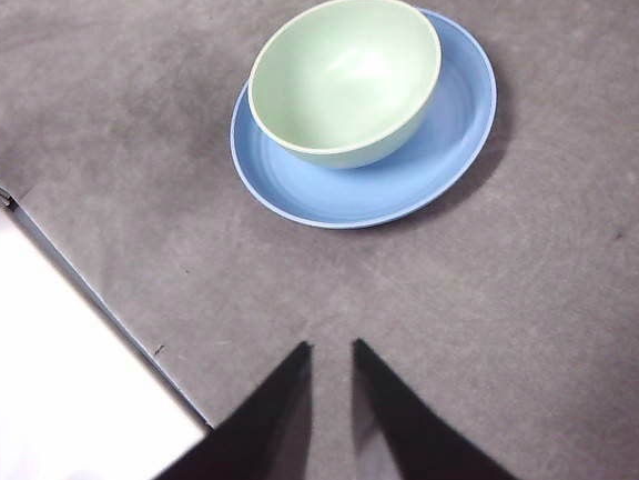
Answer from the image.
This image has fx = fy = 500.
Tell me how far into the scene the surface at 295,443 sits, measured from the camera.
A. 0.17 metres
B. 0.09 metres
B. 0.09 metres
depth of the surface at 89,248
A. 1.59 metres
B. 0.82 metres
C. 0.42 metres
C. 0.42 metres
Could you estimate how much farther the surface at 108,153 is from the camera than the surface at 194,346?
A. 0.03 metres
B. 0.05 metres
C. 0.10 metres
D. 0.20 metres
C. 0.10 metres
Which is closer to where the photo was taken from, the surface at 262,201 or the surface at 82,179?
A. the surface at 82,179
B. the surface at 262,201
B. the surface at 262,201
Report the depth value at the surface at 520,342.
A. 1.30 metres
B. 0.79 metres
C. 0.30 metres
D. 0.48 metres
C. 0.30 metres
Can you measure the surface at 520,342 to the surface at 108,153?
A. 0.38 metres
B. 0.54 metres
A. 0.38 metres
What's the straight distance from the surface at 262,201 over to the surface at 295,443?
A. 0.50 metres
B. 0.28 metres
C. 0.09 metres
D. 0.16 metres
B. 0.28 metres
